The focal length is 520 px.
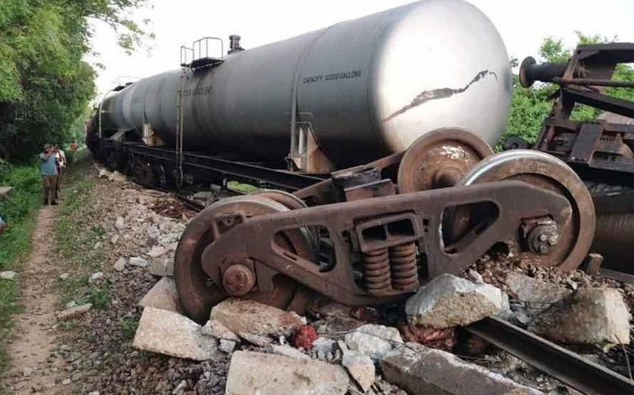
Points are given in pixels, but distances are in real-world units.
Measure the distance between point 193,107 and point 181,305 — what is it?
22.2 ft

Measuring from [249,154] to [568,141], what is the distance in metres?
5.21

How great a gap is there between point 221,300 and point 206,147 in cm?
692

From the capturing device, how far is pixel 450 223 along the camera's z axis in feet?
13.1

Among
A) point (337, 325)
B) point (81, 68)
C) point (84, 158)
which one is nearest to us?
point (337, 325)

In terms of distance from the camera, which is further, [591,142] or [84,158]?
[84,158]

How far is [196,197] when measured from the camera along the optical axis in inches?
463

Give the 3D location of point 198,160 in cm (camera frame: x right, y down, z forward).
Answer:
(-248, -78, 1092)

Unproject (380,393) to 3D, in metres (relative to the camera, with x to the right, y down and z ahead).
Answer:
(0.34, 1.06, 2.84)

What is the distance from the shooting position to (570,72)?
557 cm

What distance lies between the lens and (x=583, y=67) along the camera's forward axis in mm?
5662

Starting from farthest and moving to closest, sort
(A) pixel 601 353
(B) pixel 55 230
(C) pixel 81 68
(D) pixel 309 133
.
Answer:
(C) pixel 81 68
(B) pixel 55 230
(D) pixel 309 133
(A) pixel 601 353

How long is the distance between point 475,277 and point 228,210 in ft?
6.09

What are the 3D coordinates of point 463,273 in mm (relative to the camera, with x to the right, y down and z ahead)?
(1078, 562, 3878)

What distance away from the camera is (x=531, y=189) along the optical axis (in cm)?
373

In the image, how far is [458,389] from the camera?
2.61 m

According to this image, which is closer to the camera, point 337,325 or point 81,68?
point 337,325

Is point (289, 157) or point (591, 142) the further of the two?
point (289, 157)

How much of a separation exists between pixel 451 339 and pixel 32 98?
21.5 metres

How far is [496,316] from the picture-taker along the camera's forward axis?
3528 mm

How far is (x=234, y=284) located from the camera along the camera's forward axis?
3.61 m

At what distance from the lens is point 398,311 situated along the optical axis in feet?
12.7

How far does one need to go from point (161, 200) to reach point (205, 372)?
8286 millimetres
